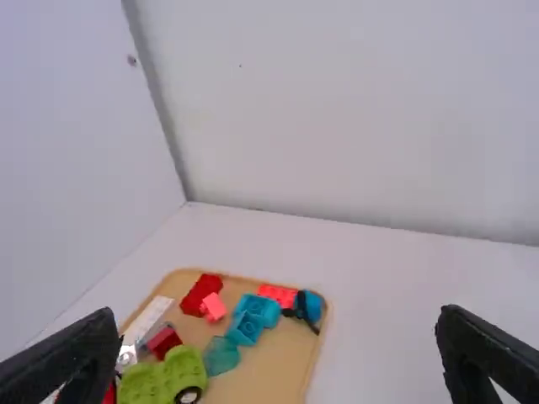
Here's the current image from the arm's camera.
Quick one: depth of the green wheeled block at (161, 381)? (Unit: centimetres) Just the number. 36.0
Where do I need to move, side to side and up and down, to be pointing at the green wheeled block at (161, 381)? (Unit: centimetres) Just the number. Positive means right and down. (-12.8, 26.1)
